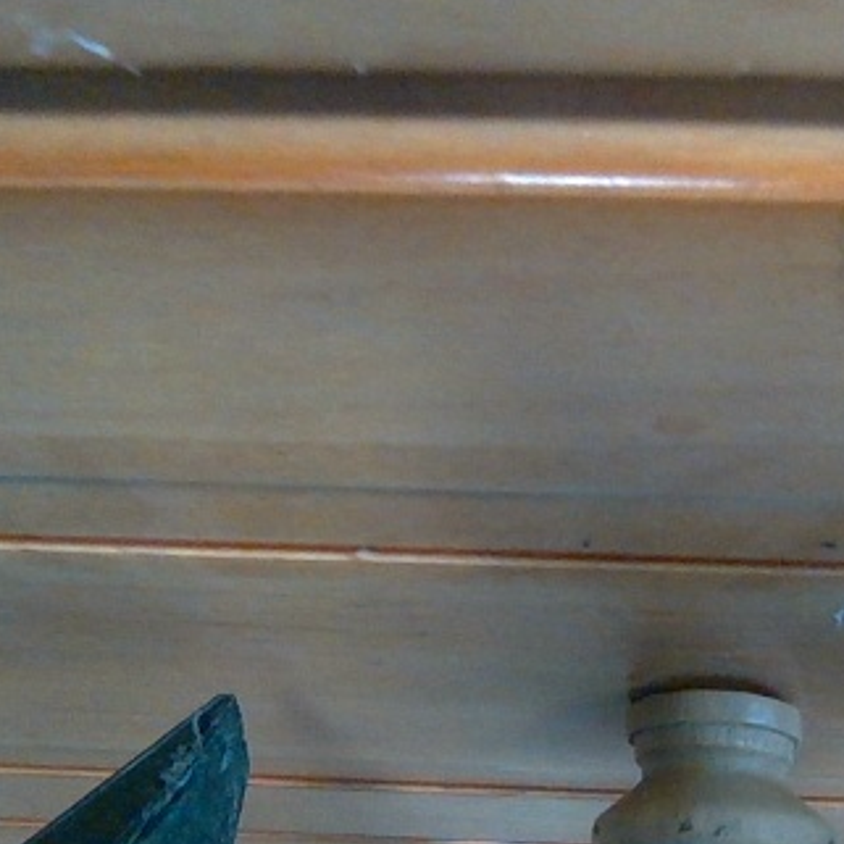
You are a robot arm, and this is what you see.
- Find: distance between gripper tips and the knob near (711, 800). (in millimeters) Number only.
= 9
